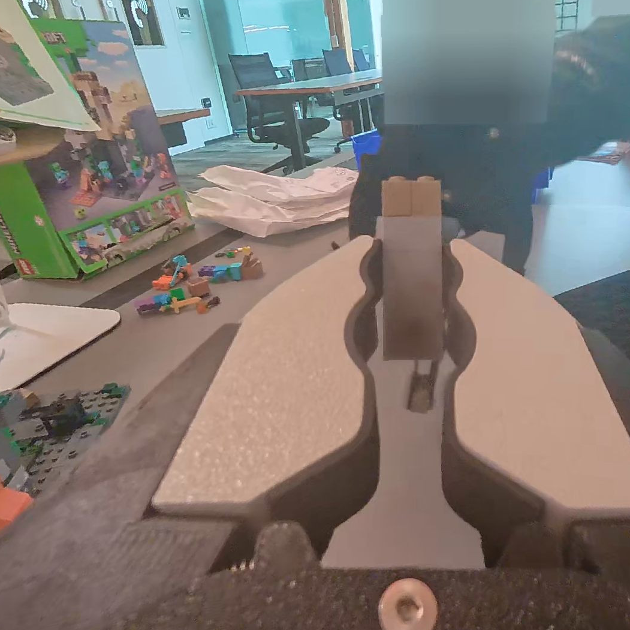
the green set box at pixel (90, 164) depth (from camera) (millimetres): 608
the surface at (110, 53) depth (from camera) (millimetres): 621
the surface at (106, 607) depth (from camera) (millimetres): 61
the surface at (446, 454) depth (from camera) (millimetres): 72
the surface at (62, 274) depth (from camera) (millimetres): 612
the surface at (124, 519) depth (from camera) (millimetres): 69
